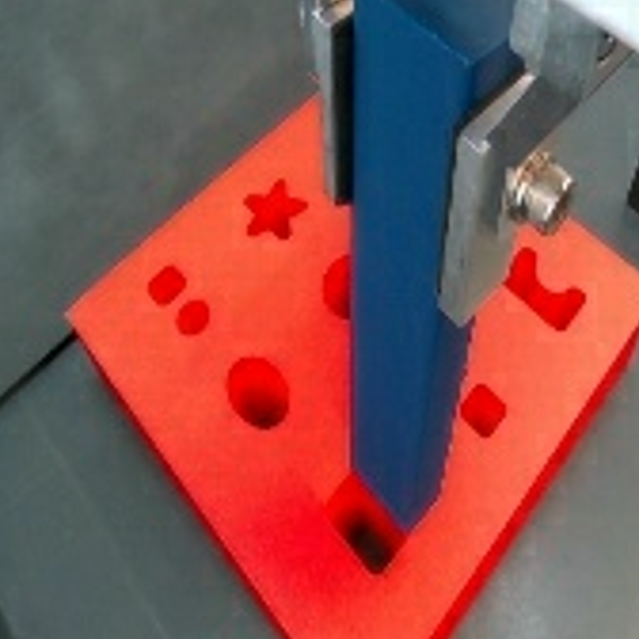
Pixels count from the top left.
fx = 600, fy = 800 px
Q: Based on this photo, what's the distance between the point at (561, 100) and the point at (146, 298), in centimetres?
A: Somewhere around 26.5 centimetres.
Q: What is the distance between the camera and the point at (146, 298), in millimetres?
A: About 336 millimetres from the camera.
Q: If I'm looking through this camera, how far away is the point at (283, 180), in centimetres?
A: 36.9 centimetres or so.
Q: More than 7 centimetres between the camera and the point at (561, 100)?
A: yes
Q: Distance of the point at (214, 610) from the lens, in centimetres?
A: Around 30.4 centimetres.
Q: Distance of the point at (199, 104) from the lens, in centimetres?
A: Close to 42.3 centimetres.
